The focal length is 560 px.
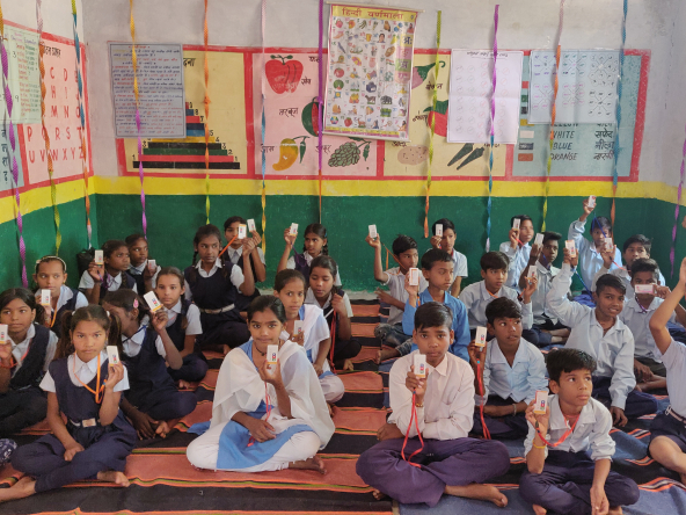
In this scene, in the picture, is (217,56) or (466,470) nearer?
(466,470)

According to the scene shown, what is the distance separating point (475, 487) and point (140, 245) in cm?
287

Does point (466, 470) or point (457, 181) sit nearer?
point (466, 470)

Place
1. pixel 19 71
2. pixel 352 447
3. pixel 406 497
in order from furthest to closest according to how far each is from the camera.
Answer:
pixel 19 71 > pixel 352 447 > pixel 406 497

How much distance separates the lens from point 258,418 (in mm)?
2652

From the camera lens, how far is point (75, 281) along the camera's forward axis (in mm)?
4460

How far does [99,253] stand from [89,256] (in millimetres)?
758

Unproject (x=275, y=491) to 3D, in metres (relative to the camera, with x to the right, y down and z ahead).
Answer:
(-0.28, 0.98, 2.40)

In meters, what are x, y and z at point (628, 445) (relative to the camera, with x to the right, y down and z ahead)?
(1.39, 0.91, 2.70)

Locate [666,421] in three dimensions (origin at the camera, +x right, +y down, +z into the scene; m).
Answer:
(1.49, 0.75, 2.56)

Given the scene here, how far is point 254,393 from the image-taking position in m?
2.59

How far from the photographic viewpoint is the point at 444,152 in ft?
16.0

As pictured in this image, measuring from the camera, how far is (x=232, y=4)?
15.0 ft

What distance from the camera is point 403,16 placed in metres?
4.61

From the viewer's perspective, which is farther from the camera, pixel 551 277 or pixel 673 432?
pixel 551 277

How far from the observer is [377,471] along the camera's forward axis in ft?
7.48

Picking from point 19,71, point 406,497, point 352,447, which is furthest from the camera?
point 19,71

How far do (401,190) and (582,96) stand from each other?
69.0 inches

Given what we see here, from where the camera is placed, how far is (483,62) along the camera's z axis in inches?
185

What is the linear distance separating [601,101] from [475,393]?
3174mm

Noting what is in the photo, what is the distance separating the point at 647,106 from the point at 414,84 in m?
2.05

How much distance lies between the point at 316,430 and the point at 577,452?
3.73ft

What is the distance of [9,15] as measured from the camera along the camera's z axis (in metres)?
3.52
